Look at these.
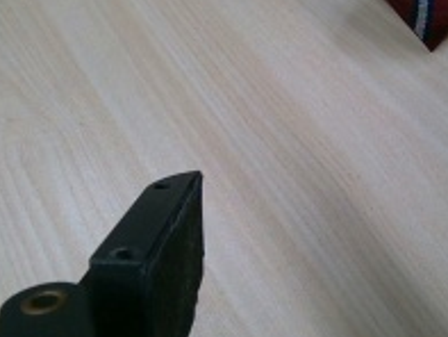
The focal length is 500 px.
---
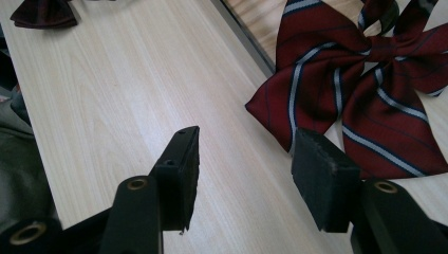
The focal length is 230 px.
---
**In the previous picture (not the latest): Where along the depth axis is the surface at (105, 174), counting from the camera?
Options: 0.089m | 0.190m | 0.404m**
0.190m

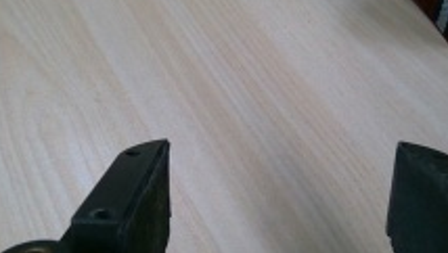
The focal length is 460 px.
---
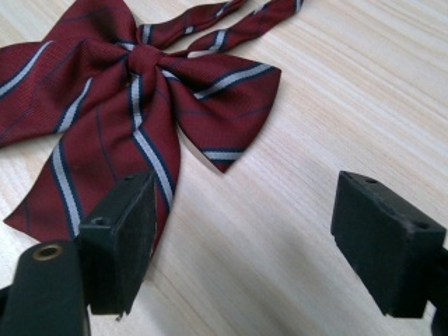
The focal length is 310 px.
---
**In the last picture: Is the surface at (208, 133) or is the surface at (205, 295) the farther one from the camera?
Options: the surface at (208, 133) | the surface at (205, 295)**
the surface at (208, 133)

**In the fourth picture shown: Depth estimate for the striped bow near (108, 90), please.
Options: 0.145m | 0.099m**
0.145m

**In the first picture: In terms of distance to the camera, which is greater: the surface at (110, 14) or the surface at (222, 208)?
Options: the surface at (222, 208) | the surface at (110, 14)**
the surface at (110, 14)

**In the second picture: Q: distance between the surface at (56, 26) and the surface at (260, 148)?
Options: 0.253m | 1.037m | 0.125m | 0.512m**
0.253m

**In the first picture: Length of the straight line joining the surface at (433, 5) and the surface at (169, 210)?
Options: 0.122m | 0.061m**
0.122m

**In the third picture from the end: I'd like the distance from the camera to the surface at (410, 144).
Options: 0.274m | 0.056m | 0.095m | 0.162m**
0.162m

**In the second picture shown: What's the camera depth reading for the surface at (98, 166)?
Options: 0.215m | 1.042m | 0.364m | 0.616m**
0.215m

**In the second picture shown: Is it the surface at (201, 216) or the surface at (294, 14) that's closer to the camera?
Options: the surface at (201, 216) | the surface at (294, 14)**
the surface at (294, 14)

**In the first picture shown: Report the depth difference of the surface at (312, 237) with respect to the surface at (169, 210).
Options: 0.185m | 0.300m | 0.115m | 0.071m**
0.071m

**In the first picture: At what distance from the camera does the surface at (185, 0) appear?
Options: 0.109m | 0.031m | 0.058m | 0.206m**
0.206m

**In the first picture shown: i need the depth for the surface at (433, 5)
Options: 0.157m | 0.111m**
0.157m

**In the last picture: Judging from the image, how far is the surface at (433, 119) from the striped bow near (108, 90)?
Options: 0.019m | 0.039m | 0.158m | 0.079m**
0.158m

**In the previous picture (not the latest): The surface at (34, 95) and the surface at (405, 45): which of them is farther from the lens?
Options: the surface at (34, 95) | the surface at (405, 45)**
the surface at (34, 95)

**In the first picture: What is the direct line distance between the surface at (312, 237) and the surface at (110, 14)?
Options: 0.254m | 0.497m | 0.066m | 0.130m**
0.130m

